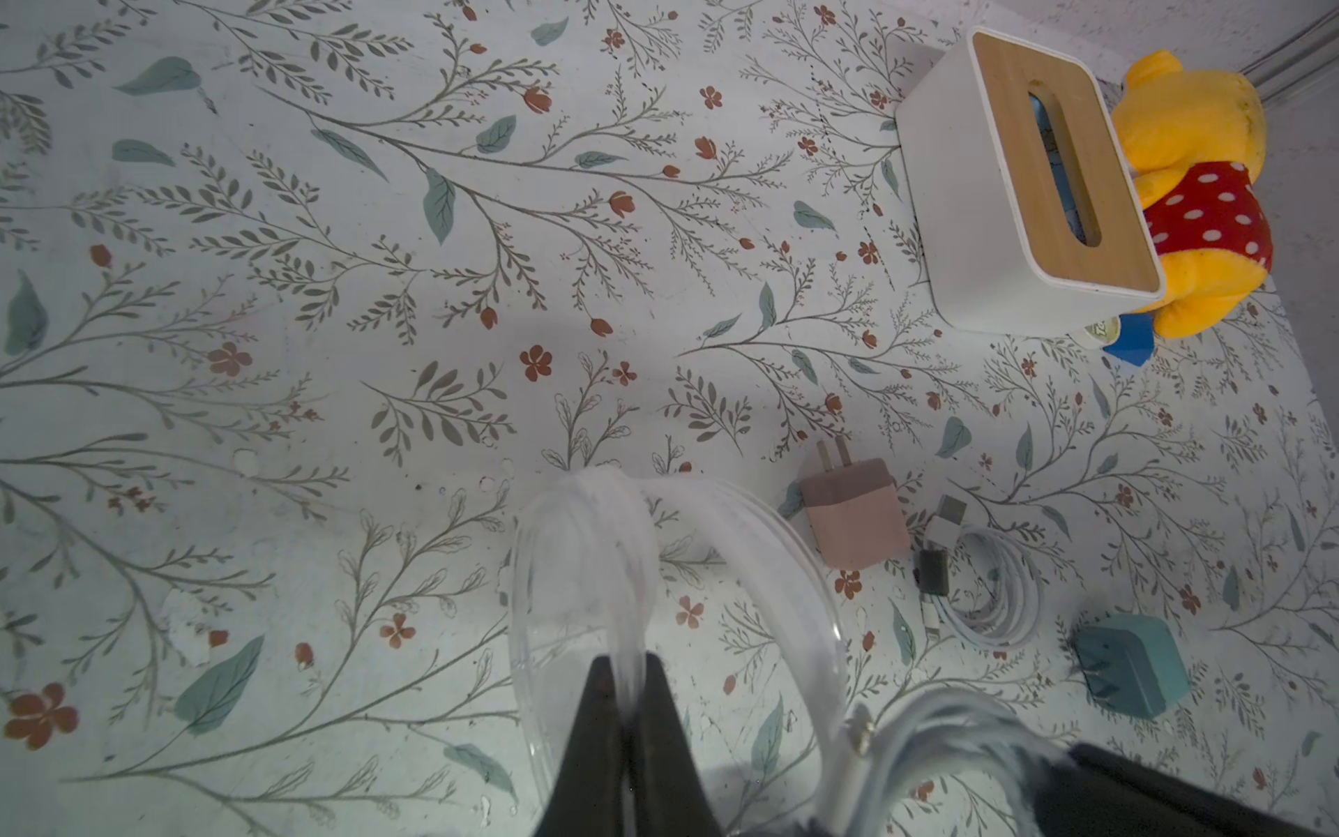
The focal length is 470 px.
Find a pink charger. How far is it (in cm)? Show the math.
Pixel: (855, 518)
Edges: (807, 515), (895, 490)
Size in the image = sqrt((895 - 807)**2 + (515 - 490)**2) = 91 px
True size ~ 5.0 cm
Distance = focal length * true size / size in the image = 470 * 5.0 / 91 = 25.8 cm
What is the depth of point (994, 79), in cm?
30.0
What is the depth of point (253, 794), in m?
0.163
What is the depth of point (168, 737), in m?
0.160
